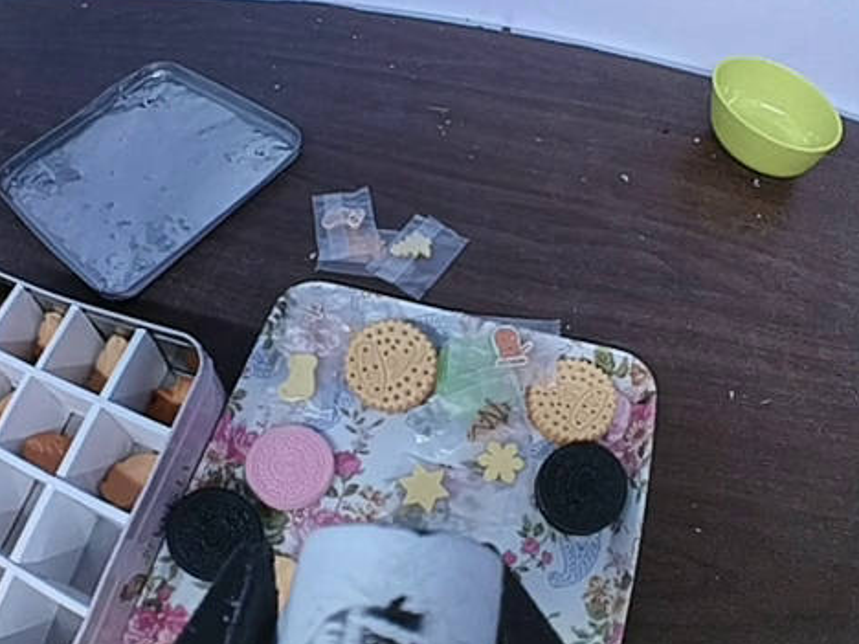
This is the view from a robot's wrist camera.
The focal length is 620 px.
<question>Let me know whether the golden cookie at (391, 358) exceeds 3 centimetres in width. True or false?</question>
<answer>true</answer>
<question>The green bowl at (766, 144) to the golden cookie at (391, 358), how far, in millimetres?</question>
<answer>around 299 millimetres</answer>
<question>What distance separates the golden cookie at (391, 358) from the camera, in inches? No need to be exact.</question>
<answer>around 12 inches</answer>
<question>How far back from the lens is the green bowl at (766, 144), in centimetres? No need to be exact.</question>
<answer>around 37 centimetres</answer>
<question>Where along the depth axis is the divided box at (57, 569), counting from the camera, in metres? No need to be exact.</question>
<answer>around 0.24 metres</answer>
